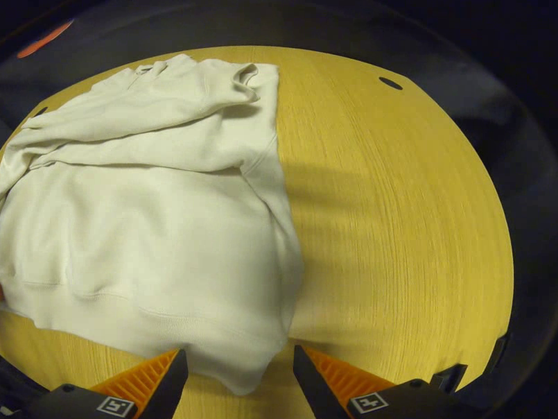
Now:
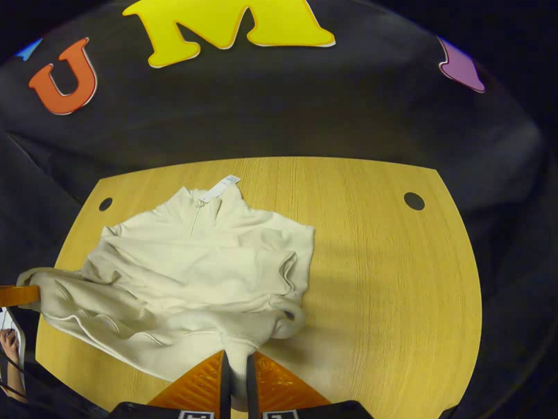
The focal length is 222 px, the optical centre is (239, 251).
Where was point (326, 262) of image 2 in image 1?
[299, 99]
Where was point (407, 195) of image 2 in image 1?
[383, 79]
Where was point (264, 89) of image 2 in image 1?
out of view
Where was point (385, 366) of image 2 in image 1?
[427, 231]
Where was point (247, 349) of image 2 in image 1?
moved
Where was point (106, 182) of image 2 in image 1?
[46, 103]
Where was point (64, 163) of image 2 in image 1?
[10, 97]
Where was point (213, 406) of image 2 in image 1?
on the gripper
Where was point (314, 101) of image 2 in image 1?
out of view
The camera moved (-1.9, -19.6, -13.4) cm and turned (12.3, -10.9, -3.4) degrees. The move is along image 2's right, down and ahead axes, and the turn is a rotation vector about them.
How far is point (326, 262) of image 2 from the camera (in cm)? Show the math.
In image 1: (299, 99)
Lens distortion: too large to triangulate
Depth ≈ 37.9 cm
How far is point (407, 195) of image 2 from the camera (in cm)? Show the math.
In image 1: (383, 79)
Lens distortion: too large to triangulate
Depth ≈ 40.7 cm
